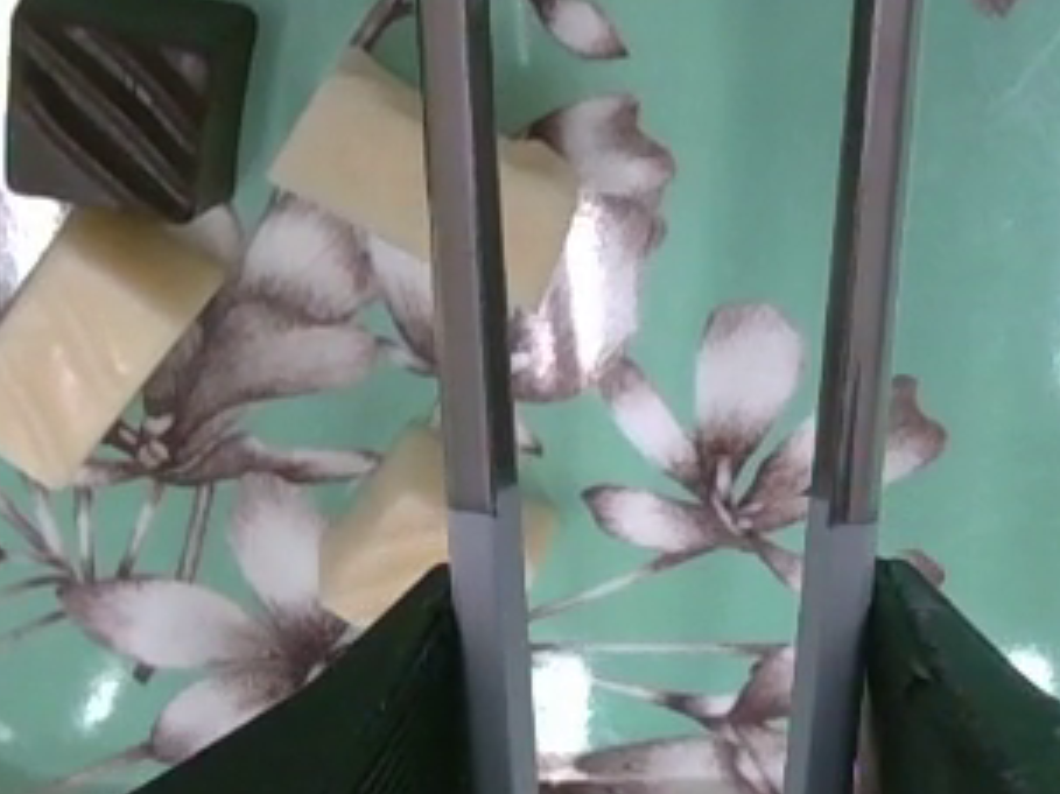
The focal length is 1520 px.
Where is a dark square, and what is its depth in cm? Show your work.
Position in the image: (134, 54)
Opposite edges: (13, 75), (240, 115)
Size in pixels = sqrt((240 - 13)^2 + (115 - 75)^2) = 230 px
Actual size ≈ 2.6 cm
Distance from the camera = focal length * actual size / size in pixels = 1520 * 2.6 / 230 = 17.2 cm
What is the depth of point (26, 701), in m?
0.23
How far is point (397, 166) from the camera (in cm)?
17.5
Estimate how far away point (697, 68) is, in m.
0.19
